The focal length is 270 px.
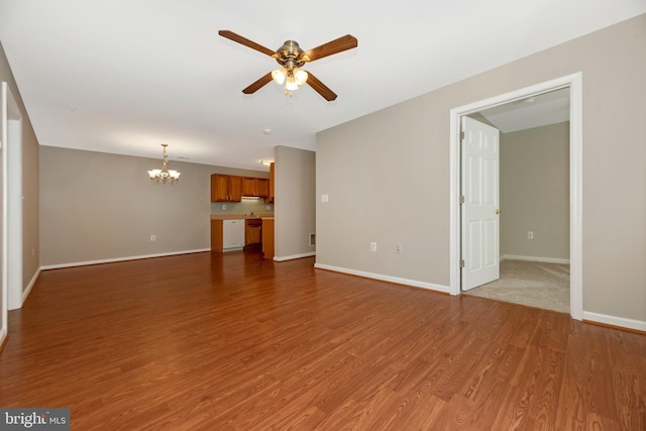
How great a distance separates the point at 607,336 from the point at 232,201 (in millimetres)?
7669

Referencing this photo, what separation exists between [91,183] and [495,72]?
7277 millimetres

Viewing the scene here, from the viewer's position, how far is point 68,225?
17.8 feet

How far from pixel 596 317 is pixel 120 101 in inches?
213

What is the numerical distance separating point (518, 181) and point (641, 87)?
351cm

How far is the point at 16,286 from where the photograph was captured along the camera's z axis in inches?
114

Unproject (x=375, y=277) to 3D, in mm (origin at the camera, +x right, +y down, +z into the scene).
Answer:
(774, 900, 3971)

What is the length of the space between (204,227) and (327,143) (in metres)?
4.54

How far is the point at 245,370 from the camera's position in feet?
5.60

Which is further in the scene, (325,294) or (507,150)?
(507,150)

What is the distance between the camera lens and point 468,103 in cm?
300

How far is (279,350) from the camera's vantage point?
1.96m

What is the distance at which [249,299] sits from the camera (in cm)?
316

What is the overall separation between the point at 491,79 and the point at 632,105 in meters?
1.12

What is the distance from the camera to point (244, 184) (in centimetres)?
799

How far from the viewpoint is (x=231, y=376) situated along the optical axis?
1644mm

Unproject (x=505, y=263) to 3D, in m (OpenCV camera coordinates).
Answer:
(3.27, 0.87, 4.88)

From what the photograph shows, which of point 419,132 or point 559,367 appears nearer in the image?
point 559,367

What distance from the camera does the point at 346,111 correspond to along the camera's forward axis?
3908 millimetres

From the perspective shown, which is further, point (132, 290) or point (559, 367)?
point (132, 290)

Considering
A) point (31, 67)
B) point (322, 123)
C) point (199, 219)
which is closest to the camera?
point (31, 67)

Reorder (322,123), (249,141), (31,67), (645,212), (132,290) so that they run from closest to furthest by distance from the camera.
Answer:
(645,212)
(31,67)
(132,290)
(322,123)
(249,141)

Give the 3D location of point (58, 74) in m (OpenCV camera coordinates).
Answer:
(-2.65, -1.41, 2.71)
